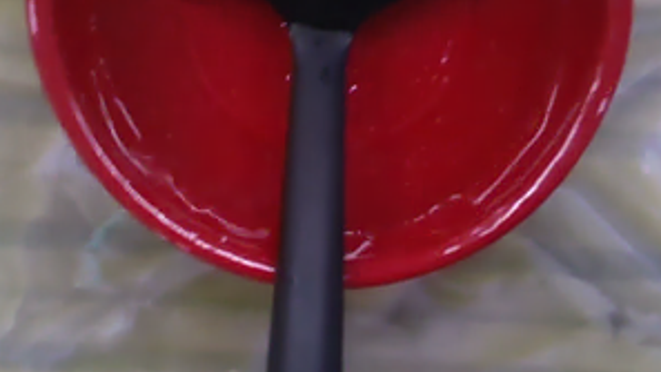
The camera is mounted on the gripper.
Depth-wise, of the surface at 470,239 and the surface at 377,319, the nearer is the surface at 470,239.
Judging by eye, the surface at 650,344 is 33.2 cm from the camera.
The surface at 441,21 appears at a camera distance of 31.4 cm.
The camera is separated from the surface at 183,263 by 32.6 cm.
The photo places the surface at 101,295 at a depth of 32.6 cm.
